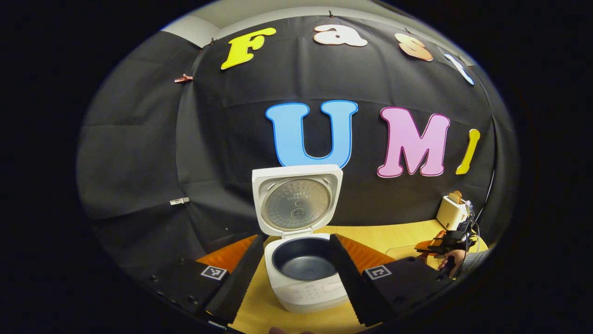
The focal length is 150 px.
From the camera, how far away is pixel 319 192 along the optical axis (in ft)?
1.354

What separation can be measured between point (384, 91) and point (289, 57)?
1.333ft

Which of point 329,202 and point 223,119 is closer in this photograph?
point 329,202

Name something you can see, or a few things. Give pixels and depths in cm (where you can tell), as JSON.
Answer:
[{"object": "toaster", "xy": [451, 211]}, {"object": "dark pot", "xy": [303, 260], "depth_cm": 43.0}, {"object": "rice cooker", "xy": [306, 278]}, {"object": "table", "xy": [394, 236], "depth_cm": 51.2}]

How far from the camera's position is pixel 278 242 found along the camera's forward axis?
1.352 feet

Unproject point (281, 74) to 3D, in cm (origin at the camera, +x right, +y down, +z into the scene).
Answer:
(-5.4, -41.9, 46.7)

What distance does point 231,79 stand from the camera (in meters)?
0.505

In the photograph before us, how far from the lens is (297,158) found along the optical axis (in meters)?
0.552

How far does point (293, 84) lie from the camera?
47.2 centimetres

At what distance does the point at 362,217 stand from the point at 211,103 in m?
0.924

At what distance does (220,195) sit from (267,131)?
1.466 feet

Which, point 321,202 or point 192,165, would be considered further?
point 192,165

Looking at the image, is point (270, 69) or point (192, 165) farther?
point (192, 165)

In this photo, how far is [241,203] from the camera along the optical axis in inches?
28.13

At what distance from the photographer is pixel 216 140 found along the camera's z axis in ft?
1.982

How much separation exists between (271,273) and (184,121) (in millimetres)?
799

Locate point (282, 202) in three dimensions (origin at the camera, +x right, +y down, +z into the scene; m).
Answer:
(-0.036, 0.102, 0.394)

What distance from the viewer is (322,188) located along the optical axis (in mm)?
407
